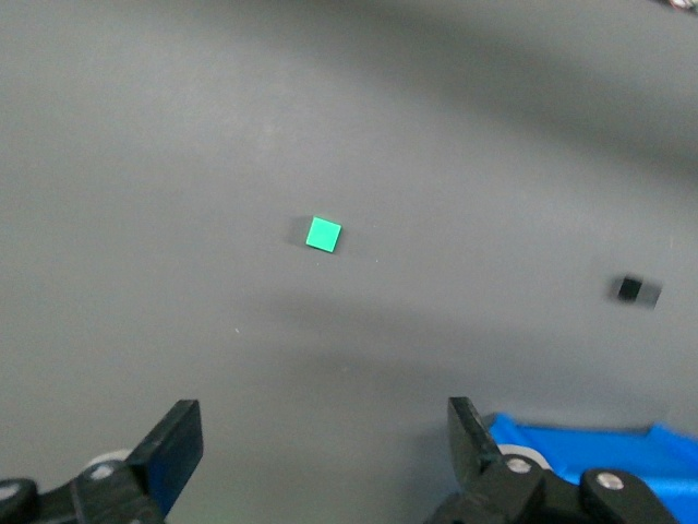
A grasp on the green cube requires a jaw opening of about 3.5cm.
